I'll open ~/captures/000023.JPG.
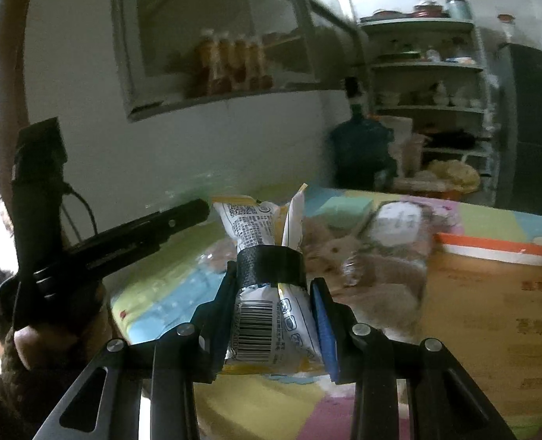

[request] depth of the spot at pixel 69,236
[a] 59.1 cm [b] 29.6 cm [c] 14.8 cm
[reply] b
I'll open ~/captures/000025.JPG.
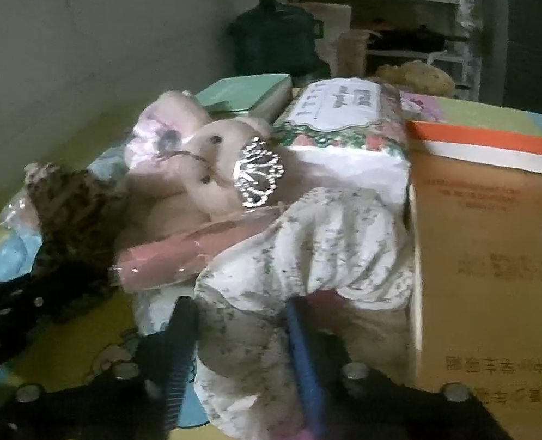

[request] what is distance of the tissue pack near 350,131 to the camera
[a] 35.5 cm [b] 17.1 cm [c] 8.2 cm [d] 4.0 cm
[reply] b
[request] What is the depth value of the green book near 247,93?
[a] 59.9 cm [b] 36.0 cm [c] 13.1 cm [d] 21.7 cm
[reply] d
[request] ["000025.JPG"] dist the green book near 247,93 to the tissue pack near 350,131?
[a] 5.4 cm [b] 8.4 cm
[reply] b
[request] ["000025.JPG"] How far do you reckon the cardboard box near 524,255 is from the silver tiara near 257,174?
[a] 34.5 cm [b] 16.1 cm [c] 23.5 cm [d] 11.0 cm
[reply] b
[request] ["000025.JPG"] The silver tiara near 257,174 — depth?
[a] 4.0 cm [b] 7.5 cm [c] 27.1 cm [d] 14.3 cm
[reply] d
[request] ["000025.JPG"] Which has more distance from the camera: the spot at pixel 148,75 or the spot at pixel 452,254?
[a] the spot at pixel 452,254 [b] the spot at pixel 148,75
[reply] b
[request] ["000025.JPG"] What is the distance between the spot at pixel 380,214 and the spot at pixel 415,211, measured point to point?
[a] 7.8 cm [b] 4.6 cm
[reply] b
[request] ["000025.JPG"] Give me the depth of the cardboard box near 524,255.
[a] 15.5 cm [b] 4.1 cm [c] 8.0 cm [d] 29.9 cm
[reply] a
